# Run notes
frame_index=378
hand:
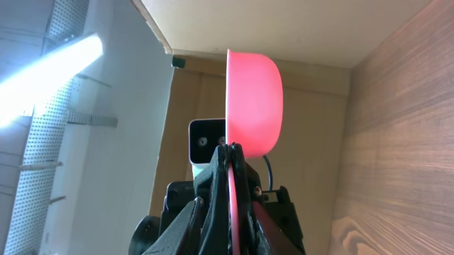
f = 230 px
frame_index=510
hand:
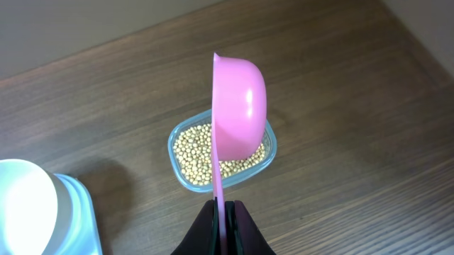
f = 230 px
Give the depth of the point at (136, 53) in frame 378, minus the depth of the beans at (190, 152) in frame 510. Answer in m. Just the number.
2.23

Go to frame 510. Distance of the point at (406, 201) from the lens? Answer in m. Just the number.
0.38

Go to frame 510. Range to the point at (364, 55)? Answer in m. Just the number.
0.48

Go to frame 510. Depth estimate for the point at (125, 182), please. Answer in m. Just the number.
0.41

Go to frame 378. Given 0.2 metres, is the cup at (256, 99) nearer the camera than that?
Yes.

